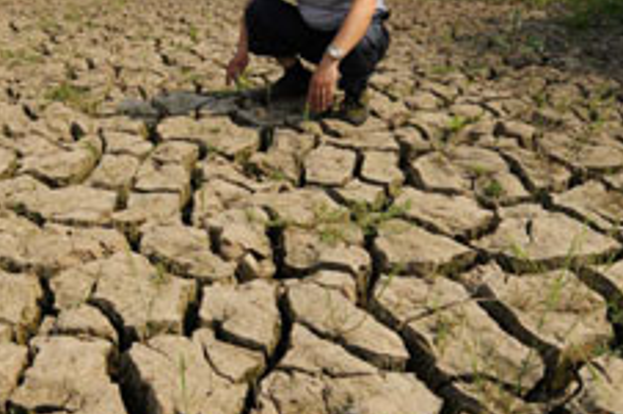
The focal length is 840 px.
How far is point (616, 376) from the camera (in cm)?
191.4
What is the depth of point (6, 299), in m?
2.204
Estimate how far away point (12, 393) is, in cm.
193.6
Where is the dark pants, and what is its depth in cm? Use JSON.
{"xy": [310, 42], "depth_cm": 329.5}
